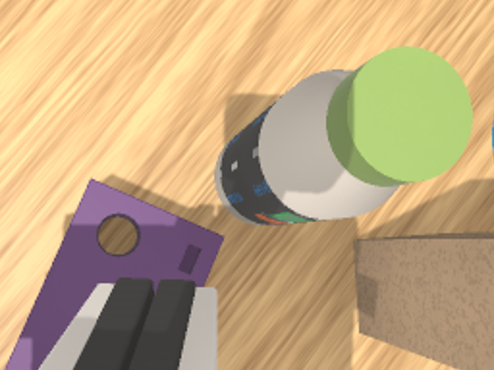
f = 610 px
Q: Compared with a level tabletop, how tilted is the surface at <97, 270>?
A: 0°.
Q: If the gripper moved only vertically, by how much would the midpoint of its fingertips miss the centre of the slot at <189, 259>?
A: 0.022 m.
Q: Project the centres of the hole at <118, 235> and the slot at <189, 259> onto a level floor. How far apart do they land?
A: 0.027 m.
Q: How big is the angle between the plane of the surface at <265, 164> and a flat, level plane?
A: 89°.
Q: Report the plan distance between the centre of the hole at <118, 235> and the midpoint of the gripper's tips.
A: 0.020 m.
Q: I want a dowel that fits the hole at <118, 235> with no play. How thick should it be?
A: 0.016 m.
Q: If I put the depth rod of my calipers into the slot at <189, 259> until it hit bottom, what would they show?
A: 0.007 m.
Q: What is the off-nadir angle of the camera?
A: 14°.
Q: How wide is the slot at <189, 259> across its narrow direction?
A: 0.005 m.
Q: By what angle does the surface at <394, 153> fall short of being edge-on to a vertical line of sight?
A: 90°.
